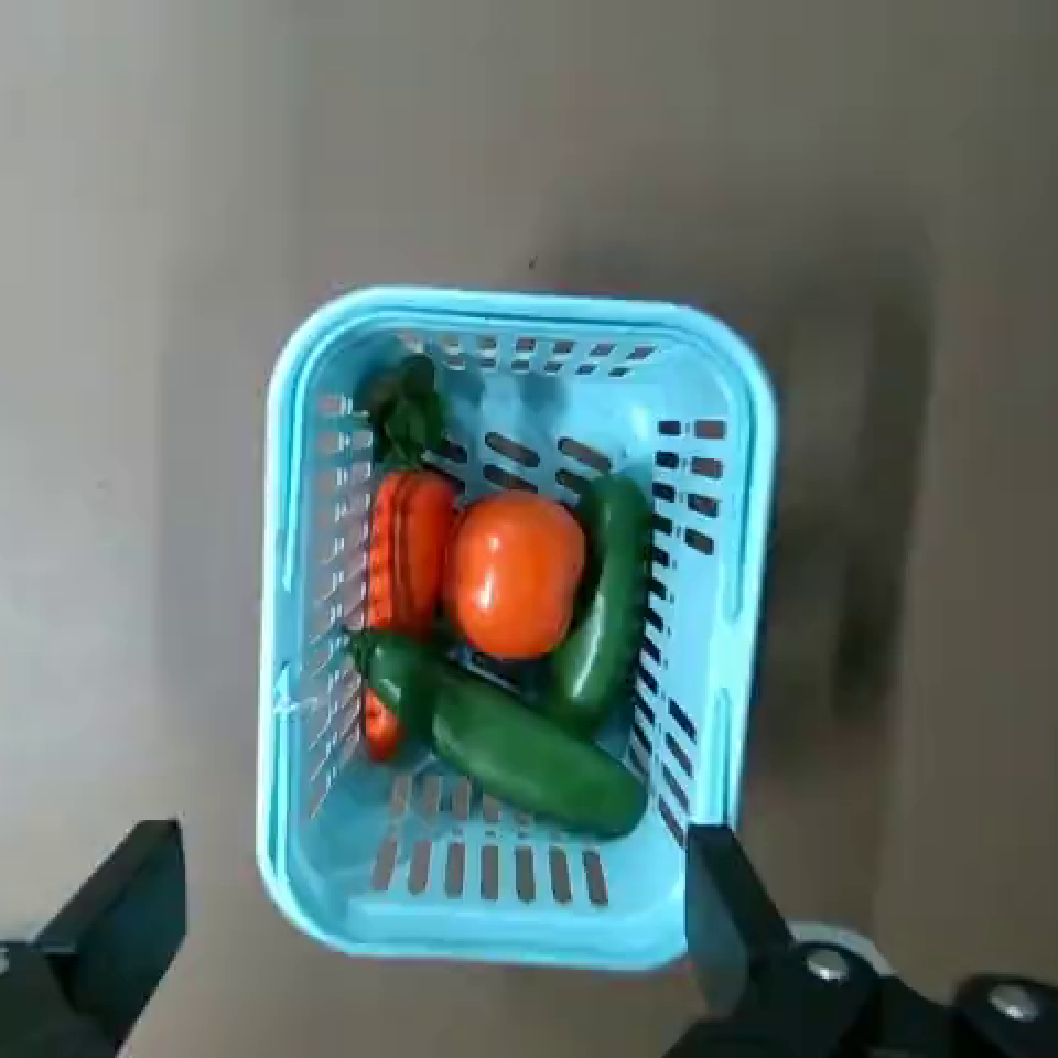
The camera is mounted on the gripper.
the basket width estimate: 19.8 centimeters.
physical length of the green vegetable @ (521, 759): 16.7 centimeters.
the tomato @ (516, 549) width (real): 6.6 centimeters.
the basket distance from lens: 40.7 centimeters.
